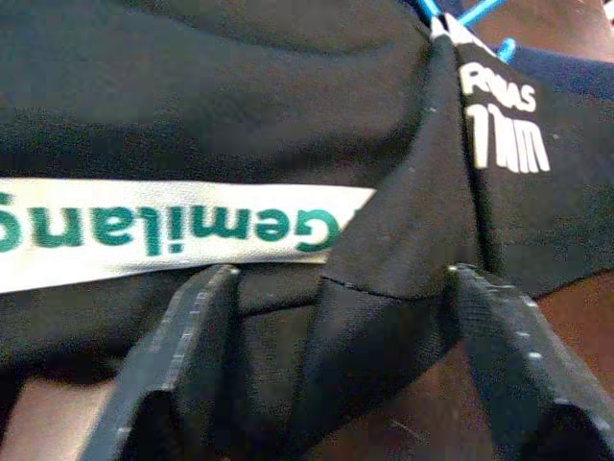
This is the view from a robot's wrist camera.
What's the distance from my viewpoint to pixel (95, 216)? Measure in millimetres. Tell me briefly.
I'd estimate 91 mm.

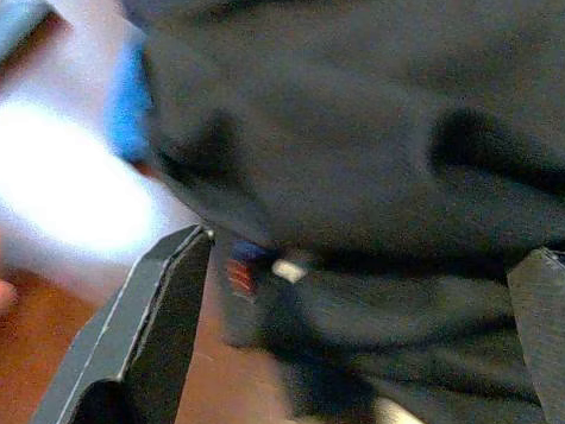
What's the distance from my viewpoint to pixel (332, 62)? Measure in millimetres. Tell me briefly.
I'd estimate 125 mm.

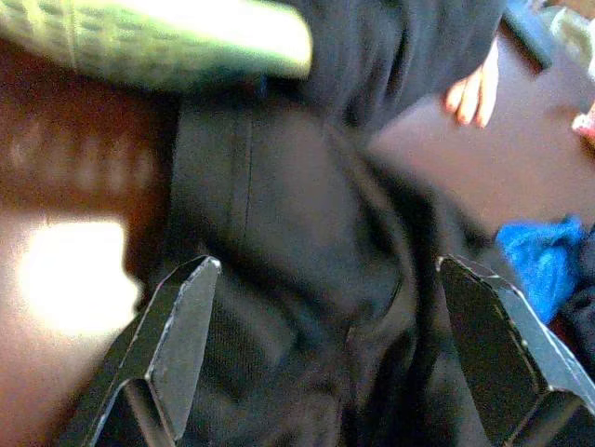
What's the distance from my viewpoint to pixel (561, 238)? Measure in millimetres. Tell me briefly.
I'd estimate 352 mm.

